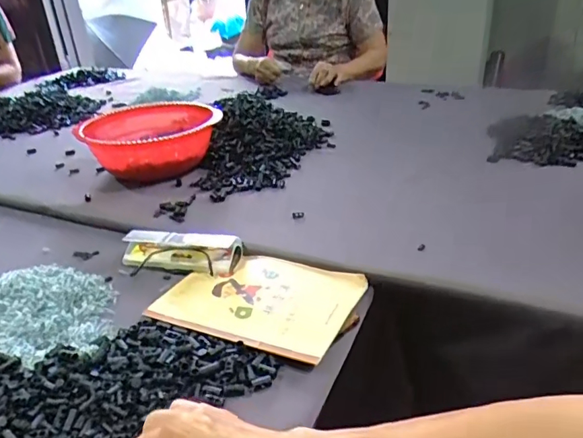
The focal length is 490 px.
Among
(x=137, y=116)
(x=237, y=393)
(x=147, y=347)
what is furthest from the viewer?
(x=137, y=116)

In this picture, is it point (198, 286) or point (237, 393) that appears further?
point (198, 286)

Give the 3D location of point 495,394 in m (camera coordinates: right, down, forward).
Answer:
(0.216, 0.186, 0.517)

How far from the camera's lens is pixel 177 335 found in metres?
0.501

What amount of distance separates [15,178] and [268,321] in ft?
2.243

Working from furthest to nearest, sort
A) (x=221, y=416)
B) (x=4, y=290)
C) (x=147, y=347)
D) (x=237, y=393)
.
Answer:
1. (x=4, y=290)
2. (x=147, y=347)
3. (x=237, y=393)
4. (x=221, y=416)

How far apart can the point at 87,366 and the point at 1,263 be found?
35.4 cm

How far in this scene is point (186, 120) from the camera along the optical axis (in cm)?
93.1

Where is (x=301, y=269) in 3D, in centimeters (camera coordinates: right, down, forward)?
(1.2, 6.0, 58.0)

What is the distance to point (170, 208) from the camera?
0.739 m

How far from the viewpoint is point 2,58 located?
1.718 metres

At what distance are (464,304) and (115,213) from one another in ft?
1.703

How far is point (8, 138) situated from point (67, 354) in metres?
0.868

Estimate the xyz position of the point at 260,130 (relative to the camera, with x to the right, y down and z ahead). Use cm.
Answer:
(-5.8, -16.5, 90.8)

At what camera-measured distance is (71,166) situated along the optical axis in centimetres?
94.0

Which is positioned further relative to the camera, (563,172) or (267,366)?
(563,172)

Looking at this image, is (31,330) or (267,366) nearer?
(267,366)

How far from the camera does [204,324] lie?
1.685 ft

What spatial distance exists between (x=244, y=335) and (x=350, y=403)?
15.8 cm

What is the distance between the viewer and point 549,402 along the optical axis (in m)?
0.331

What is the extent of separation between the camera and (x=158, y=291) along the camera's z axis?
590mm

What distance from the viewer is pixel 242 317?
518 mm

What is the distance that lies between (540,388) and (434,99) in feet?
2.827
